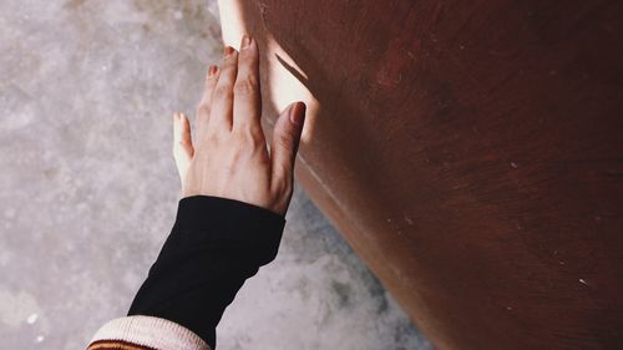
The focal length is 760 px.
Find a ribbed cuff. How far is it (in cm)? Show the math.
Pixel: (150, 334)
Edge pixels: (97, 330), (207, 344)
Size in the image = √((207 − 97)² + (344 − 330)²) = 111 px
Real size ≈ 10.0 cm
Depth = focal length × real size ÷ size in the image = 760 × 10.0 ÷ 111 = 68.5 cm
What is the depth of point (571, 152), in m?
0.54
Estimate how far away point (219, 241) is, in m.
0.74
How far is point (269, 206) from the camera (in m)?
0.77
